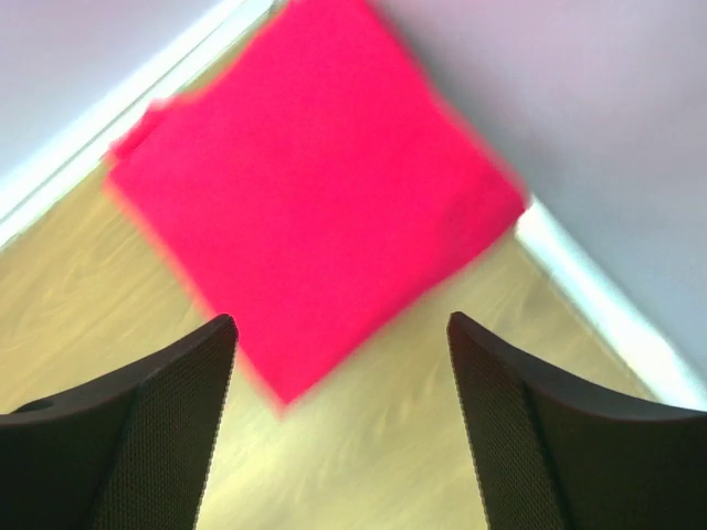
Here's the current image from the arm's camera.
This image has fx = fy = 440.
Q: What depth would a depth sensor at the camera report for pixel (224, 161), in cm? A rough figure will do. Number only.
A: 30
Q: Tell me how far into the scene pixel (180, 318) sits, measured from the camera. In cm, please. A rough figure will do. Number only.
A: 33
Q: Would you say pixel (393, 65) sits under 20 cm away from the camera?
A: No.
Q: Compute the depth of pixel (450, 384) in camera coordinates. In cm, please. A rough figure will do. Number only.
A: 29
Q: Is the gap between the camera and pixel (303, 244) smaller than 20 cm?
A: No.
Q: In this picture, how far from the camera is pixel (288, 469), in cm? A rough figure will do. Number only.
A: 31
Q: If I drew a straight line from pixel (180, 318) to pixel (288, 469), how long would it be, in cm? A rough figure will do. Number only.
A: 14
Q: depth of pixel (446, 126)
In cm, please. A rough figure will do. Number only.
A: 28
